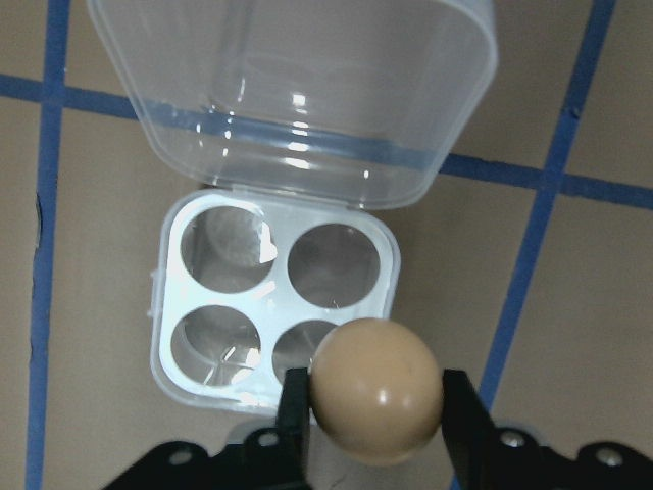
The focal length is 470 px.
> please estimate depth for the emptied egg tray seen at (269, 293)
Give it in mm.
Somewhere near 211 millimeters.
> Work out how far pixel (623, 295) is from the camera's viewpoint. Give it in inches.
Maybe 9.3 inches.
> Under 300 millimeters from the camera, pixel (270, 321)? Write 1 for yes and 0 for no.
1
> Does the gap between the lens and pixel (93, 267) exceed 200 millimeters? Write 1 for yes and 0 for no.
1
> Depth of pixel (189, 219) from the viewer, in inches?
7.7 inches or so.
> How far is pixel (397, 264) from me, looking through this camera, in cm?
Somewhere near 20.5 centimeters.
